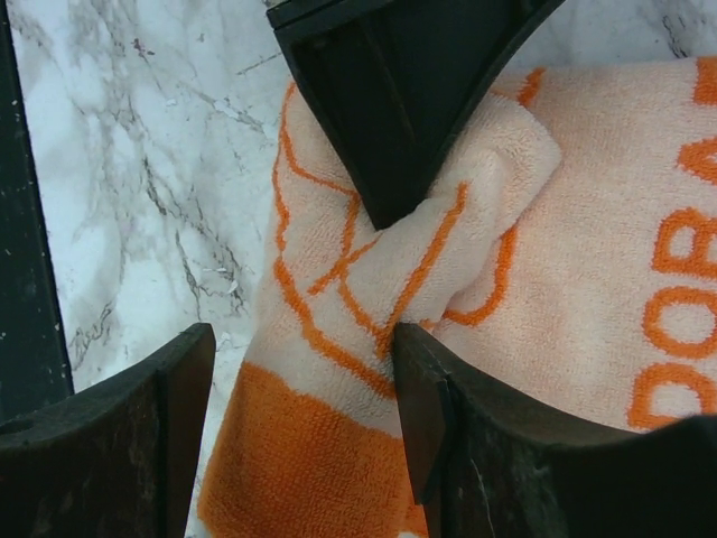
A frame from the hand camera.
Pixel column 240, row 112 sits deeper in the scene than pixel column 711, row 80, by 64 mm.
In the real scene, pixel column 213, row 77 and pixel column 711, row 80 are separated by 194 mm, point to point.
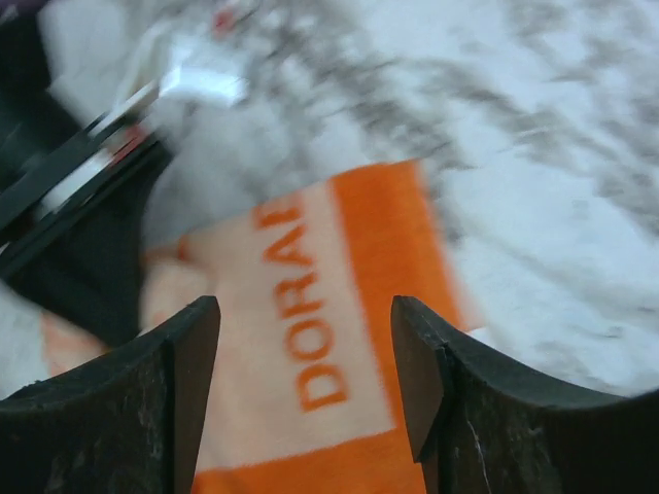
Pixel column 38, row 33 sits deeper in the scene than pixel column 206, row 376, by 74 mm.
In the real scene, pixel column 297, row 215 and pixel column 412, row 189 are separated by 71 mm, point to point.
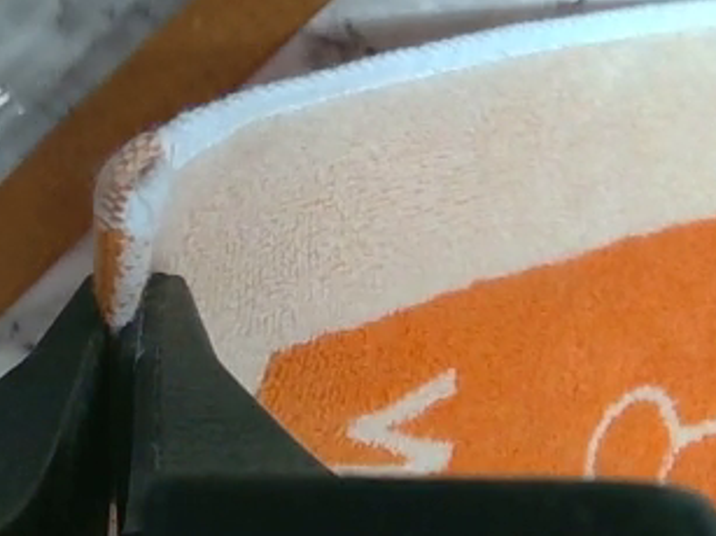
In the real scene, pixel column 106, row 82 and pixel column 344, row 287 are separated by 66 mm, point to point.
